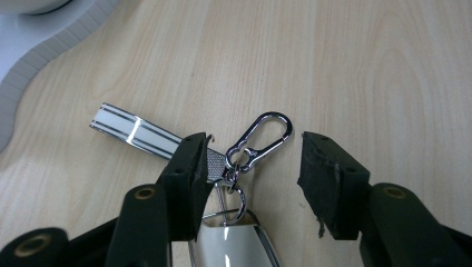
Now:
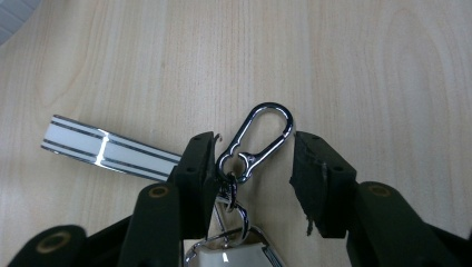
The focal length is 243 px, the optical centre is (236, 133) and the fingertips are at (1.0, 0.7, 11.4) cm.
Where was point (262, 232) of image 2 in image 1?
[255, 214]
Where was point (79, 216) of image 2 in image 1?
[106, 188]
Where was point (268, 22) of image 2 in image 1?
[281, 50]
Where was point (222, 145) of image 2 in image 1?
[231, 140]
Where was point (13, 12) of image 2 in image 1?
[85, 26]
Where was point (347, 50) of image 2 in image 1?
[344, 77]
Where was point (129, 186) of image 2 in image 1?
[151, 167]
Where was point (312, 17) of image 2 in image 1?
[317, 49]
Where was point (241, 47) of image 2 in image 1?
[257, 67]
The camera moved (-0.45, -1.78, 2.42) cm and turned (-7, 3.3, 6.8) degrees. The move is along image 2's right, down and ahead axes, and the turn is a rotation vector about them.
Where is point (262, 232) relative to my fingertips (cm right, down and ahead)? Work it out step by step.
Same point in image 1: (255, 214)
Lens distortion: small
Corrected for the turn = (255, 214) rotated by (7, -3.3, -6.8) degrees = (248, 180)
Shift in y = 180 - 232 = -52 px
Pixels from centre = 180 - 133 = 47 px
Depth = (focal length × move down - pixels from centre × move ahead) / shift = (243 × (-1.78) - 47 × 2.42) / (-52) = (-432.54 - 113.74) / (-52) = -546.28 / (-52) = 10.5 cm
Right of the camera = (x - centre x) × depth / focal length = (262 - 236) × 10.5 / 243 = 1.1 cm
Down from the camera = (y - centre y) × depth / focal length = (232 - 133) × 10.5 / 243 = 4.3 cm
From the fingertips = (right, down, depth) - fingertips = (1.1, 4.3, 10.5) - (1.0, 0.7, 11.4) = (0.1, 3.6, -0.9) cm
Is that point where the fingertips would close? no
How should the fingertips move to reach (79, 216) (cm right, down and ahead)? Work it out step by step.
Same point in image 1: (106, 188)
Lens distortion: small
Corrected for the turn = (106, 188) rotated by (7, -3.3, -6.8) degrees = (97, 175)
Shift in y = 175 - 216 = -41 px
Pixels from centre = 175 - 133 = 42 px
Depth = (focal length × move down - pixels from centre × move ahead) / shift = (243 × (-1.78) - 42 × 2.42) / (-41) = (-432.54 - 101.64) / (-41) = -534.18 / (-41) = 13.0 cm
Right of the camera = (x - centre x) × depth / focal length = (79 - 236) × 13.0 / 243 = -8.4 cm
Down from the camera = (y - centre y) × depth / focal length = (216 - 133) × 13.0 / 243 = 4.4 cm
From the fingertips = (right, down, depth) - fingertips = (-8.4, 4.4, 13.0) - (1.0, 0.7, 11.4) = (-9.4, 3.7, 1.6) cm
Is that point where the fingertips would close? no
